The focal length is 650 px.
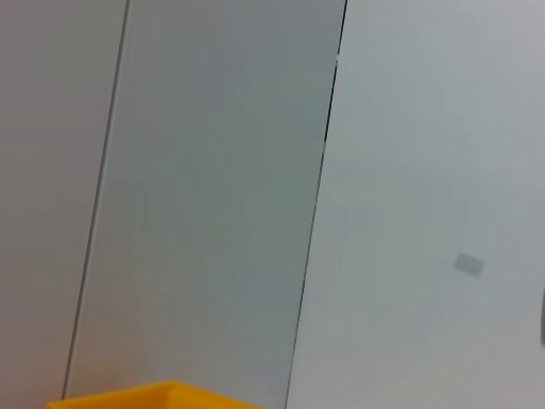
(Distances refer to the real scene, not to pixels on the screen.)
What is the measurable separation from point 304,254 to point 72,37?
45.6 centimetres

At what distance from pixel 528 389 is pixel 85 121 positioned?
0.55m

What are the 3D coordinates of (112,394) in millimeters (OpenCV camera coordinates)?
(-121, 144, 487)

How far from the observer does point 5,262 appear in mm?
418

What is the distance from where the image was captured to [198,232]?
23.92 inches

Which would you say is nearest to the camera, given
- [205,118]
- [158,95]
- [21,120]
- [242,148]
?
[21,120]

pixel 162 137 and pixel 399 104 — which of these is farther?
pixel 399 104

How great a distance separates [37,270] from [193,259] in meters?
0.18

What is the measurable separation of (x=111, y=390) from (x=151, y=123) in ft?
0.72

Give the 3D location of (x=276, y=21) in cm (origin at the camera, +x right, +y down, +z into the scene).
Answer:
(0.4, -19.6, 69.6)

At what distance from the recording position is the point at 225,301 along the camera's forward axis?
665 mm

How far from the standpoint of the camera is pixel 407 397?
0.77m

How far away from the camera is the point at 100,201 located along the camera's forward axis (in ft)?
1.60

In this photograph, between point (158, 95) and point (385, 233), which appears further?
point (385, 233)

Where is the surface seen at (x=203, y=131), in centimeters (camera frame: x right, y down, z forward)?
(-6.4, -6.8, 59.7)

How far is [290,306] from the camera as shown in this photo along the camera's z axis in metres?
0.81

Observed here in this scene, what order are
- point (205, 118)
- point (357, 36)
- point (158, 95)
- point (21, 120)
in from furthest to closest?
point (357, 36)
point (205, 118)
point (158, 95)
point (21, 120)

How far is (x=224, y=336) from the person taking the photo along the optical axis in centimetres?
67.1

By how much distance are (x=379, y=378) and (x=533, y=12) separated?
18.26 inches

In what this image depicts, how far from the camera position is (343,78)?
84.4 centimetres

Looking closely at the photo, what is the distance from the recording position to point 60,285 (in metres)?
0.46

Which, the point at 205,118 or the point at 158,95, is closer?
the point at 158,95

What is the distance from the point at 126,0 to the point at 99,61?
0.06 m
